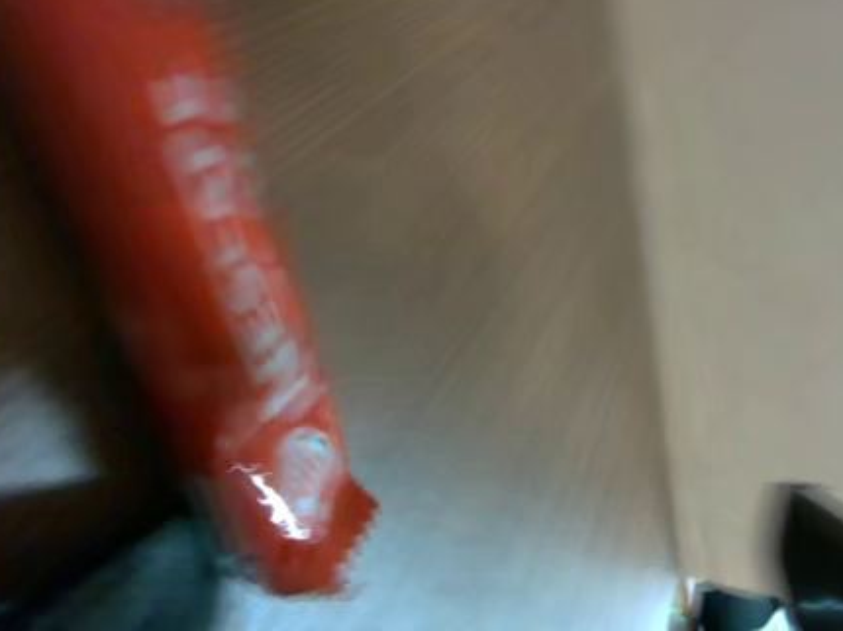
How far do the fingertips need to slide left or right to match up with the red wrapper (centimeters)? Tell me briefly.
Close to 4.6 cm to the left.
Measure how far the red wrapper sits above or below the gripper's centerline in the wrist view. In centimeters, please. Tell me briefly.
6.9 cm up in the tool frame.
